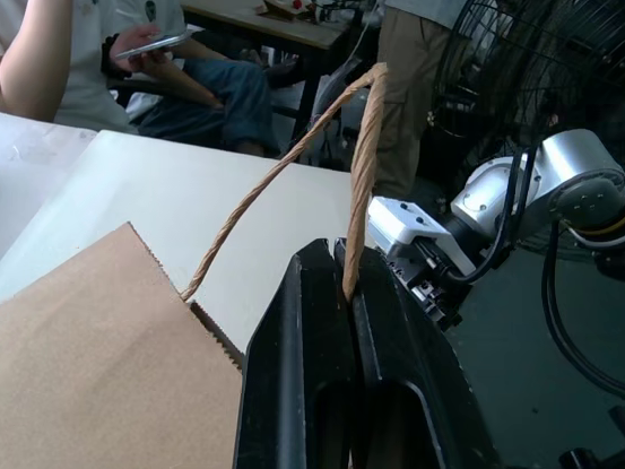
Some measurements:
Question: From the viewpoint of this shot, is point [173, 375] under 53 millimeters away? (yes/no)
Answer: No.

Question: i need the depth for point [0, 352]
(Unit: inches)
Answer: 5.1 inches.

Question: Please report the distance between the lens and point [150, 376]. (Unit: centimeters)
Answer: 11.7 centimeters.

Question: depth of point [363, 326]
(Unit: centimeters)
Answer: 6.6 centimeters.

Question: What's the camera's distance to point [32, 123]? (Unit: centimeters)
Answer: 58.6 centimeters.

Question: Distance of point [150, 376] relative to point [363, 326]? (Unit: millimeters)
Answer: 76 millimeters.

